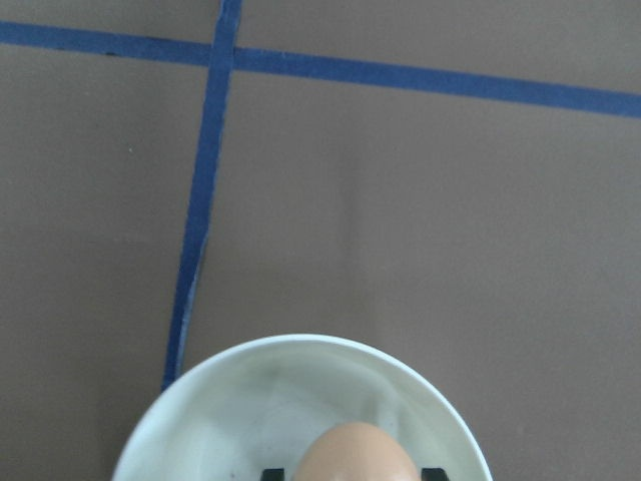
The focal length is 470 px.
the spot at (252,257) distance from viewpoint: 0.19 m
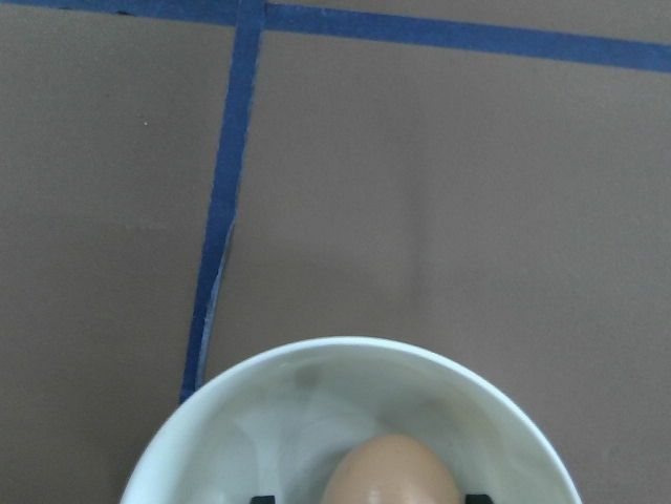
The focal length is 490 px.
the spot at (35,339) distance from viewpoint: 0.18 m
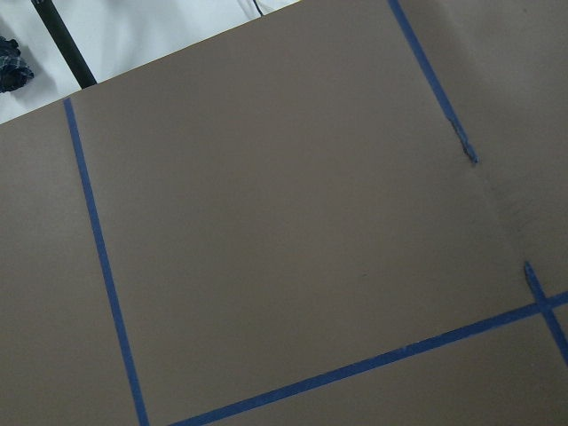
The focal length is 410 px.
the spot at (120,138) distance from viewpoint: 0.48 m
